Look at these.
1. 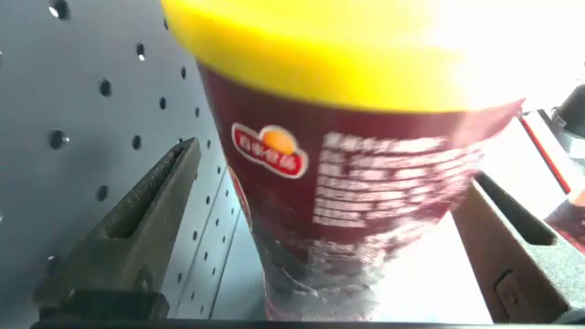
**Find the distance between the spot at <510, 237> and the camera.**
About 81 mm.

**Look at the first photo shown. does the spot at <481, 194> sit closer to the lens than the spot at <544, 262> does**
No.

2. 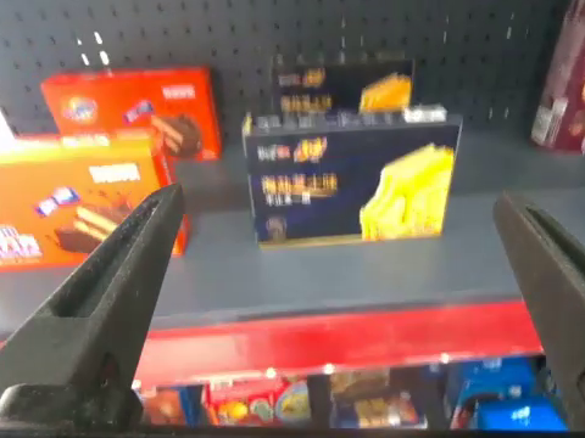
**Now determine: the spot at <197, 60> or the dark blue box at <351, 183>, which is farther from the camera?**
The spot at <197, 60>.

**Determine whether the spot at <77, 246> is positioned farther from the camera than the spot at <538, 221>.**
Yes.

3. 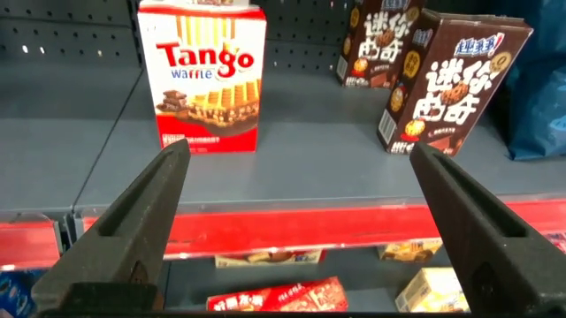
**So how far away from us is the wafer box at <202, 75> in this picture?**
About 250 mm.

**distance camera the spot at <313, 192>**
About 282 mm.

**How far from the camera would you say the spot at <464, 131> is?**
About 330 mm.

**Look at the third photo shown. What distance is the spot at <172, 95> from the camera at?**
About 256 mm.

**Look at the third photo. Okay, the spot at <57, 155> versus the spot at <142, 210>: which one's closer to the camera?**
The spot at <142, 210>.

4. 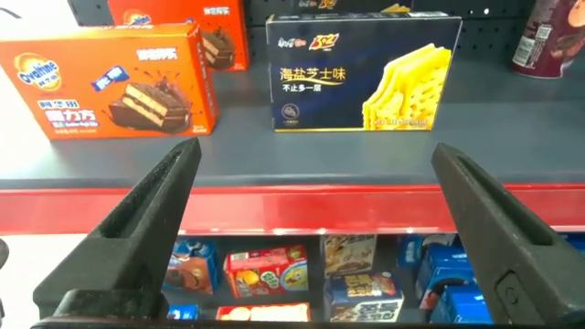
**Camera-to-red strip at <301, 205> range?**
About 249 mm.

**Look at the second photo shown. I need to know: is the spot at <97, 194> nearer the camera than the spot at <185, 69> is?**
Yes.

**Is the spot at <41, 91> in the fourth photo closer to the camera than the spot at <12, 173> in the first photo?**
No.

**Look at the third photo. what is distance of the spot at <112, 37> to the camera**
About 428 mm.

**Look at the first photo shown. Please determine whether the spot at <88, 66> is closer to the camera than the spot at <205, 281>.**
Yes.

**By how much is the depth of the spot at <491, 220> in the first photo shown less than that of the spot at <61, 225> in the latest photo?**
178 mm.

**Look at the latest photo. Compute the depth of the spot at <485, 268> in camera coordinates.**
About 88 mm.

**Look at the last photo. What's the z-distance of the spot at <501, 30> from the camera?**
About 459 mm.

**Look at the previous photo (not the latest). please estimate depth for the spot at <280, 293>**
About 521 mm.

